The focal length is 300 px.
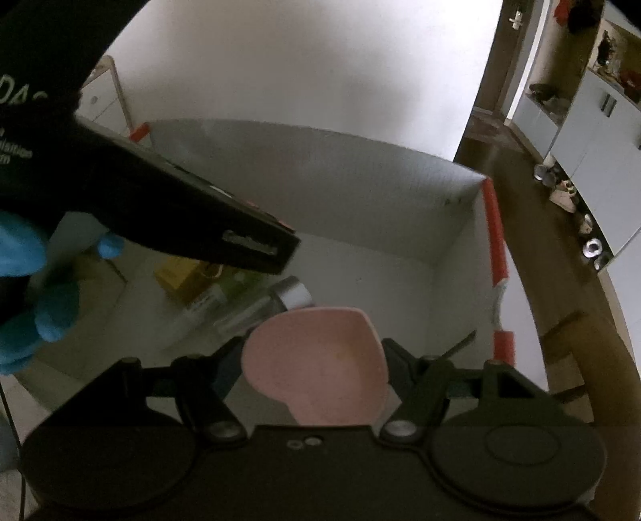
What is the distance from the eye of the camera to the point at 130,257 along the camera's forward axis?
0.225 m

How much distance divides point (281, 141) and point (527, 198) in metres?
1.885

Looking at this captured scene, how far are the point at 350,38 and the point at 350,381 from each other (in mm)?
922

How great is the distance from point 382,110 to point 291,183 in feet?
2.748

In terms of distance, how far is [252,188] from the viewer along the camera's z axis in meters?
0.248

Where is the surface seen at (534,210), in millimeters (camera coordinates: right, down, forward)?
(1326, -379, 1421)

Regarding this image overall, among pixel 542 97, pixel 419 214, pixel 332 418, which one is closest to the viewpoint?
pixel 332 418

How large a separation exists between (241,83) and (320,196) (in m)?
0.838

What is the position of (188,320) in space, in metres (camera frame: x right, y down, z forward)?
(-0.096, 0.036, 0.210)

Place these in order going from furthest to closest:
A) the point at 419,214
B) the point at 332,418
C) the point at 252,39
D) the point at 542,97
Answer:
the point at 542,97, the point at 252,39, the point at 419,214, the point at 332,418

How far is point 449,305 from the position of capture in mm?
202

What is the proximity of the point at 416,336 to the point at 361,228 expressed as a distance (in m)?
0.102

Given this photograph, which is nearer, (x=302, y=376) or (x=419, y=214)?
(x=302, y=376)

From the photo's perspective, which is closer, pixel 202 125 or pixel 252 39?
pixel 202 125

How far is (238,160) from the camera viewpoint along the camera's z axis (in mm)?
227

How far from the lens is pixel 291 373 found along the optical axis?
0.427 feet

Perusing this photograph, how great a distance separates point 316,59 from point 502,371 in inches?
37.41

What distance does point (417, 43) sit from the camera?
656mm

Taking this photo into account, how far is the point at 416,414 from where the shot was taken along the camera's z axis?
0.067 m

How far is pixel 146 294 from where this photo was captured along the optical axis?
0.751 feet

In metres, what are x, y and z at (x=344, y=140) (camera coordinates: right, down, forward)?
(0.020, -0.092, 0.193)

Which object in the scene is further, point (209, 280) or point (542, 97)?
point (542, 97)

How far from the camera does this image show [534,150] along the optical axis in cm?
172.2
